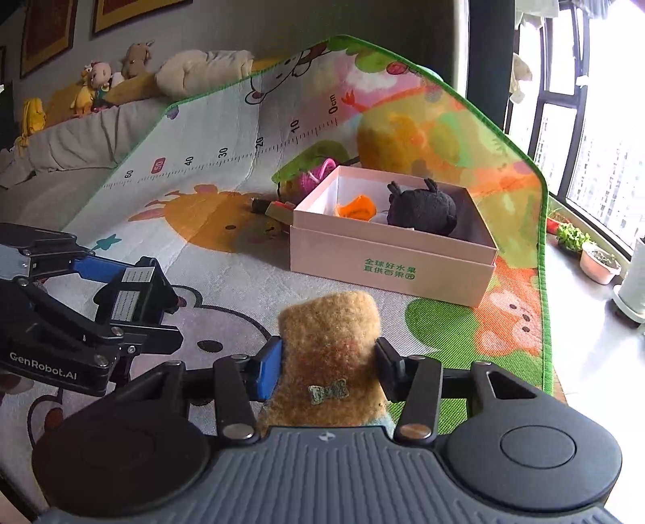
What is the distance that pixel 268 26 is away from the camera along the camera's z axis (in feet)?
3.229

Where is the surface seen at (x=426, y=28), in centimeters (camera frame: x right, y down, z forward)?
(33.1, -80.2, 70.7)

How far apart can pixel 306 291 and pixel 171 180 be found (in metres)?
0.572

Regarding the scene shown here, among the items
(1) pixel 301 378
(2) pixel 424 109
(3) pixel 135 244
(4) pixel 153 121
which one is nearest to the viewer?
(1) pixel 301 378

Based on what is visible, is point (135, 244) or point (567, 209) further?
point (567, 209)

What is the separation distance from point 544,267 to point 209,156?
74.6 cm

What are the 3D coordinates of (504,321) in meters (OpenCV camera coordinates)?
(0.181, 0.050, 0.265)

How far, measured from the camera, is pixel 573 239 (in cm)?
157.0

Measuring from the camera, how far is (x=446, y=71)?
2.238 ft

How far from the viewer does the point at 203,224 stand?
398 mm

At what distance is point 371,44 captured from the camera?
1.708 ft

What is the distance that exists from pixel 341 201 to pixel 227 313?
0.260m

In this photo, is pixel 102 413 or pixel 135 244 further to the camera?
pixel 135 244

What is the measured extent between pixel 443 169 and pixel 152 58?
4.928ft

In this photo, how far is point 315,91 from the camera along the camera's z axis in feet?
1.896

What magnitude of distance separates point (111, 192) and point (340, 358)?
83.1 centimetres

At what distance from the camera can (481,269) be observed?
25.4cm

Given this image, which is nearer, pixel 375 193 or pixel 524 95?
pixel 375 193

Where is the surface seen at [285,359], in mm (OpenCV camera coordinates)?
(-18, 39, 128)

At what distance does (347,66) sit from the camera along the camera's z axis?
0.537 meters

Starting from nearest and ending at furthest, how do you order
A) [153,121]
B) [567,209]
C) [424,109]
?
[424,109]
[153,121]
[567,209]

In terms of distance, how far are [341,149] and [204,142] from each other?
401mm

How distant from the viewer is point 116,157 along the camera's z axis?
3.601ft
